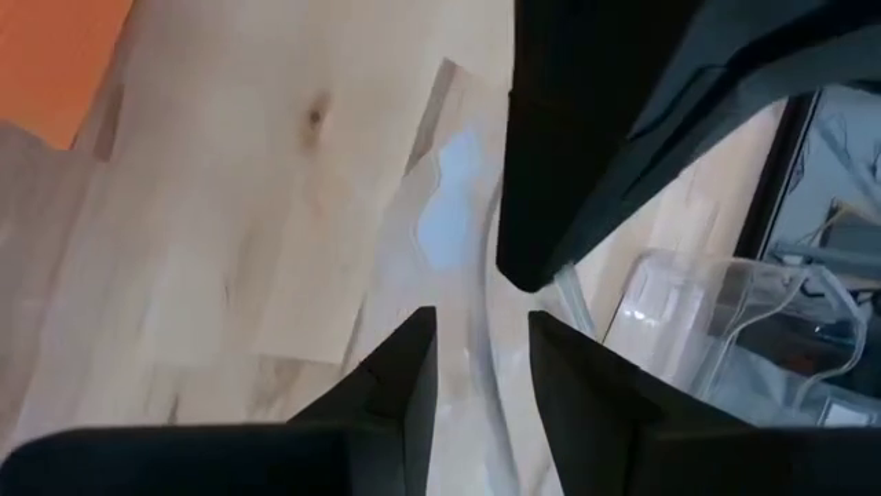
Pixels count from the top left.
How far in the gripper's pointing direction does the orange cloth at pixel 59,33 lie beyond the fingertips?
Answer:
52 millimetres
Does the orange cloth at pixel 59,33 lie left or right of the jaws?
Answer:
left
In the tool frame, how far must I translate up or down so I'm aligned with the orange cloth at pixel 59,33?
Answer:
70 millimetres up
